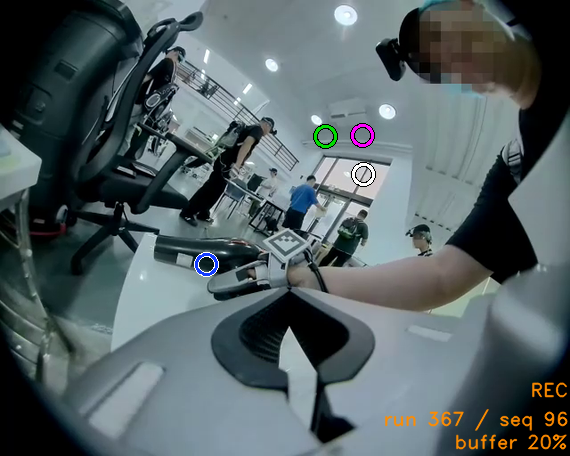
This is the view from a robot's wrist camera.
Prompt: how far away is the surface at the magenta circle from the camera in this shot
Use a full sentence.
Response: From where the picture was taken, the surface at the magenta circle is about 422cm away.

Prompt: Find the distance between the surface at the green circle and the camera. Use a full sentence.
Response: The surface at the green circle is at a depth of 536cm.

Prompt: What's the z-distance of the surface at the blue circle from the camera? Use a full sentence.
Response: By my estimate, the surface at the blue circle is 23cm from the camera.

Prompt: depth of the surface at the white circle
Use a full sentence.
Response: The depth of the surface at the white circle is 450cm.

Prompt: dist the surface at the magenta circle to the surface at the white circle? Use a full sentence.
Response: The surface at the magenta circle and the surface at the white circle are 153cm apart.

